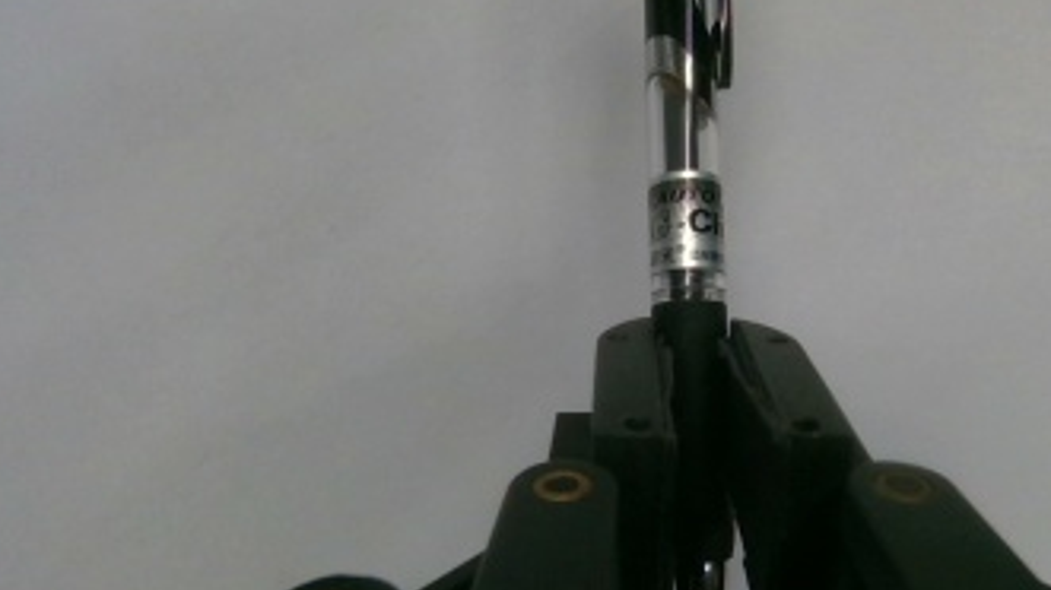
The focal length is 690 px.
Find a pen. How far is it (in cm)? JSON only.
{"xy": [684, 1], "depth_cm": 9.9}
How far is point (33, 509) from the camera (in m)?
0.12
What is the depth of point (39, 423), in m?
0.13
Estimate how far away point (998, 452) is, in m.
0.14
